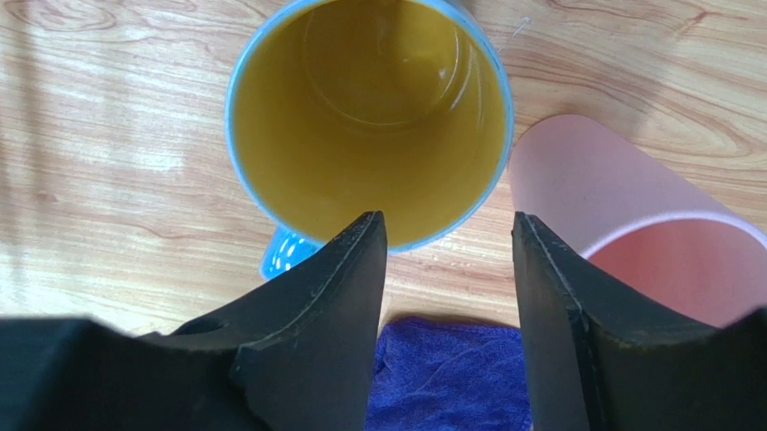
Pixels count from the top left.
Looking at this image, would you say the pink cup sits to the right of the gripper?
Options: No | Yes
Yes
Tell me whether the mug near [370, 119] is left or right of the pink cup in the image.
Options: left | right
left
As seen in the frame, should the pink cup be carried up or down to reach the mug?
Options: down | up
up
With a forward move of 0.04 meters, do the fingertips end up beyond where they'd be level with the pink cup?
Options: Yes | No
Yes
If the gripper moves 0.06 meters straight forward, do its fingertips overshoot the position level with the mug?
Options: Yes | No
No
